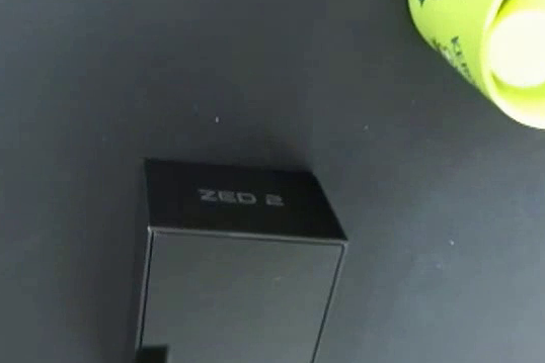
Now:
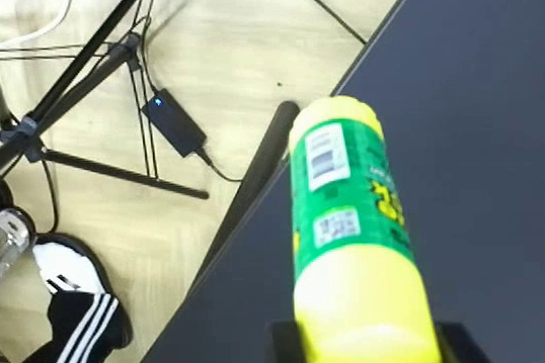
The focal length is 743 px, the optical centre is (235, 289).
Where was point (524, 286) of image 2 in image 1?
out of view
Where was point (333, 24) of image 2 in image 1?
out of view
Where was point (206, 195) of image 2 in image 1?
out of view
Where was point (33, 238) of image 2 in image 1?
out of view
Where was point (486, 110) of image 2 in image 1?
out of view
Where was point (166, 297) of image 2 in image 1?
out of view
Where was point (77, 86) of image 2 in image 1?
out of view
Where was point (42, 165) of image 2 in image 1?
out of view
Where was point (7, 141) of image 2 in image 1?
out of view
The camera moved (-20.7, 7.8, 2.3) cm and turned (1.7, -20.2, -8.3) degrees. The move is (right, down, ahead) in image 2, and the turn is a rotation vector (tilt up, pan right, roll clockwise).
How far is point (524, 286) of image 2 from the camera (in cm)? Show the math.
Match in image 1: out of view, so can't triangulate
Depth by eye ≈ 51.4 cm
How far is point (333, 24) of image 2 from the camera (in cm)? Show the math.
Match in image 1: out of view, so can't triangulate
Depth by eye ≈ 121.3 cm
